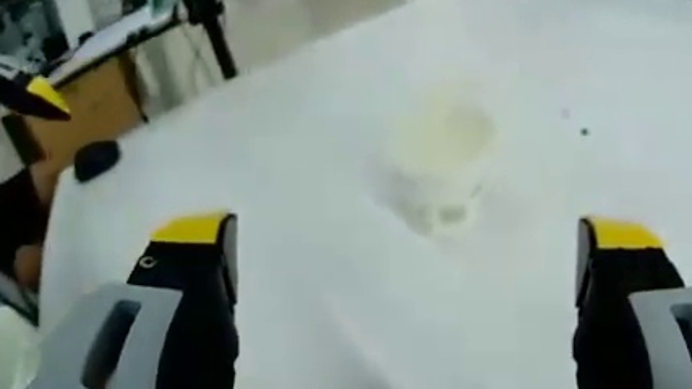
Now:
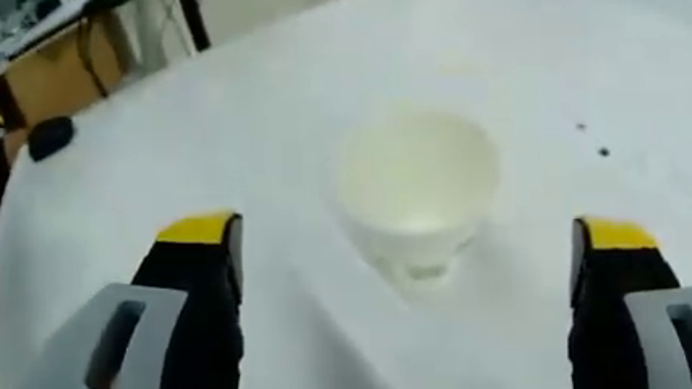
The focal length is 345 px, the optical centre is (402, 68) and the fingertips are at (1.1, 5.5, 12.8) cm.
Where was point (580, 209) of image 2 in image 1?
[584, 208]
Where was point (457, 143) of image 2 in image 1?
[467, 140]
